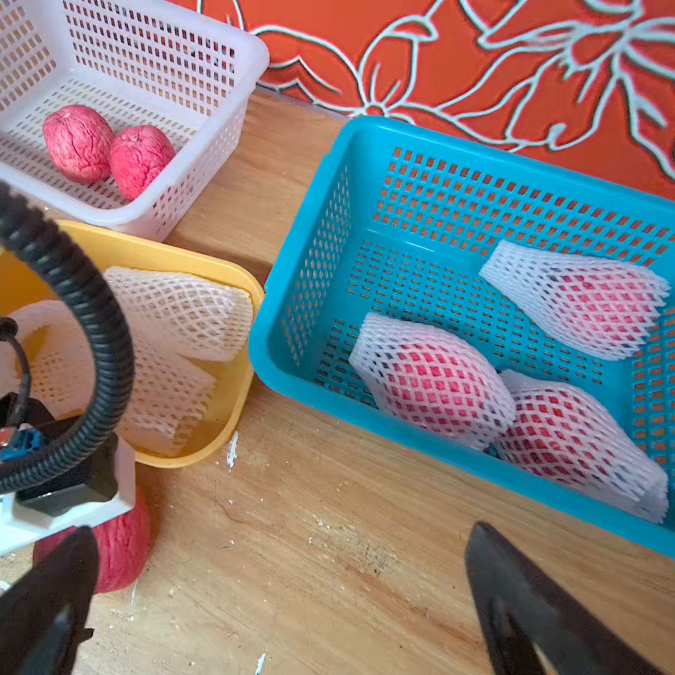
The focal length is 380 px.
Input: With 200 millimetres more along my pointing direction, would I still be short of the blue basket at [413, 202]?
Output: yes
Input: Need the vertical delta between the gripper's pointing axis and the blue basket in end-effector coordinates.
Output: Nudge it 23 millimetres up.
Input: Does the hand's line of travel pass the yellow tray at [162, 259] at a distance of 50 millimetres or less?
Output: no
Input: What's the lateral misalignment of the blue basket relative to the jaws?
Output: About 129 millimetres to the right, I think.
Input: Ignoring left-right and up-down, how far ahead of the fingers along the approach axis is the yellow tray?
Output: 258 millimetres in the pointing direction.
